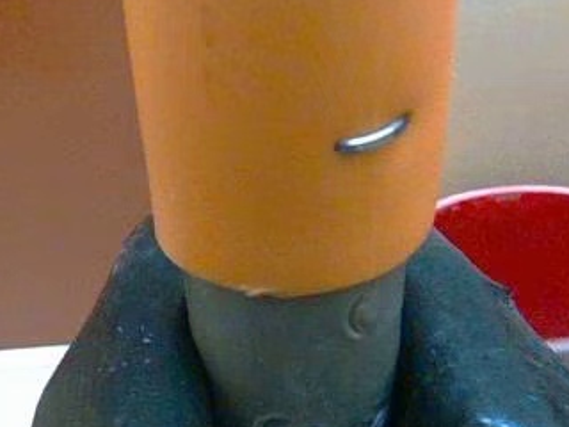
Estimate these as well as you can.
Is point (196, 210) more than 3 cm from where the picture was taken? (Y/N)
Y
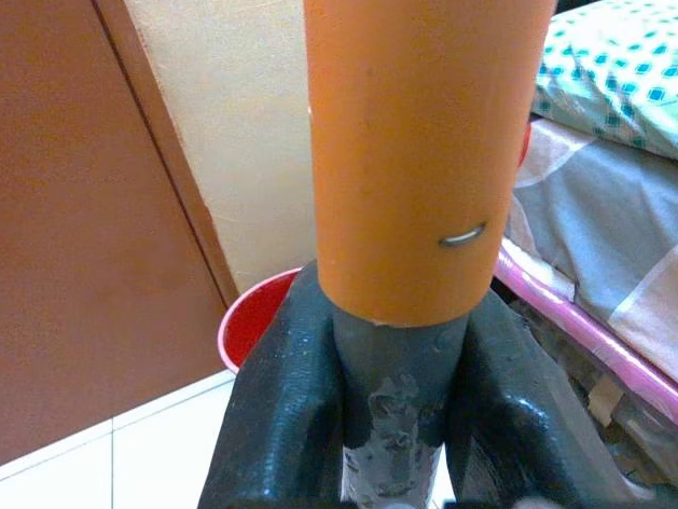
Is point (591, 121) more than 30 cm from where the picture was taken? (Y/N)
Y
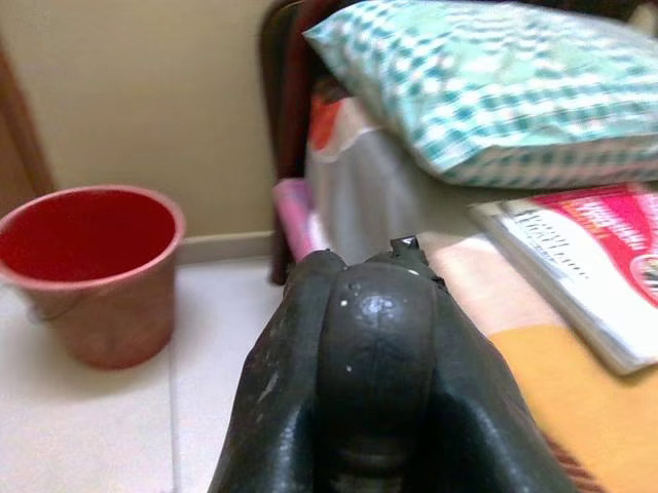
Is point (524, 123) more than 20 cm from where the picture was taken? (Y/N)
Y
